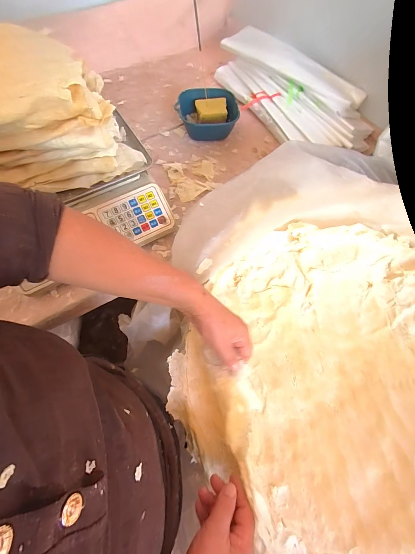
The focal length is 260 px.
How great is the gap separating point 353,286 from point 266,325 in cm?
17.7

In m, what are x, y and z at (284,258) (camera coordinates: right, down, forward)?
(0.141, -0.034, 0.473)

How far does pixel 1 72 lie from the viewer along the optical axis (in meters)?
0.346

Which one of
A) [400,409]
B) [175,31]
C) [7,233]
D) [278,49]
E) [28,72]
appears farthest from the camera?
[175,31]

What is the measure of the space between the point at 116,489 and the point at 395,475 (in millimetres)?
377

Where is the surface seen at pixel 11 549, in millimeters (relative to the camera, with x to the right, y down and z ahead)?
(-96, 133, 125)

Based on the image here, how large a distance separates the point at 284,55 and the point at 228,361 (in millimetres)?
768

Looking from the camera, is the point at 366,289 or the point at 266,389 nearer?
the point at 266,389

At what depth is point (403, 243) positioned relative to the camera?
457mm

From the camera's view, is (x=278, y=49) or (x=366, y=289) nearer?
(x=366, y=289)

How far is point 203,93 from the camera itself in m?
0.656

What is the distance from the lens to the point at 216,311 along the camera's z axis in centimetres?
31.4

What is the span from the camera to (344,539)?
316 millimetres

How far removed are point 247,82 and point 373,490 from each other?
87.9 cm

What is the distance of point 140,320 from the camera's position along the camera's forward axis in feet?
1.484

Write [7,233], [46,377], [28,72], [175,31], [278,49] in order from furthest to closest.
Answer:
[175,31], [278,49], [28,72], [7,233], [46,377]

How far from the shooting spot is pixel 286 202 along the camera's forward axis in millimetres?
420

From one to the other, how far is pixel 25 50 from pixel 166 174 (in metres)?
0.315

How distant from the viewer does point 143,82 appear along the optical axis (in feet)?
2.571

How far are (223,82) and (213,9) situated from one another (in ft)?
0.993

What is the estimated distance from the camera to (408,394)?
1.343 feet

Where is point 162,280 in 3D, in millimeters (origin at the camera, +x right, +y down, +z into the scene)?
(-52, 4, 300)

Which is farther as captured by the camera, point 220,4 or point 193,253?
point 220,4
